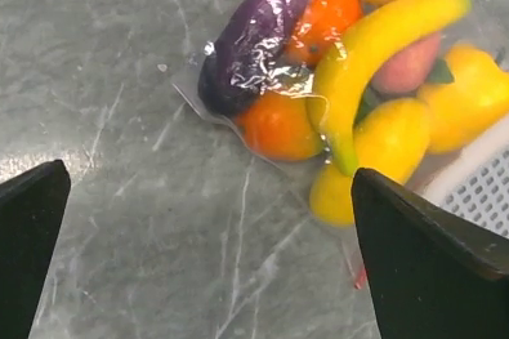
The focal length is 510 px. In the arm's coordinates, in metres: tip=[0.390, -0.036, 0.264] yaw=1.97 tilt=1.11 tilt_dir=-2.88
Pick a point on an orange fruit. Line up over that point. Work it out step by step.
Orange fruit: at (334, 9)
Spot straight below the gripper: (133, 205)
Offset right in the picture ≈ 0.129 m
Offset up in the picture ≈ 0.140 m
Picture right, in the arm's axes = (cos(yaw), sin(yaw)) = (cos(1.97), sin(1.97)) = (-0.389, 0.921)
Picture up, in the arm's axes = (-sin(yaw), cos(yaw)) = (-0.921, -0.389)
Move = offset right × picture right + offset up × picture up = 0.129 × (-0.389, 0.921) + 0.140 × (-0.921, -0.389) = (-0.179, 0.064) m
Target = tip + move = (0.390, -0.036) + (-0.179, 0.064) = (0.211, 0.028) m
Length of the move = √((-0.179)² + 0.064²) = 0.190 m
Lined up before moving (within 0.02 m)? 0.190 ≥ 0.02, so no
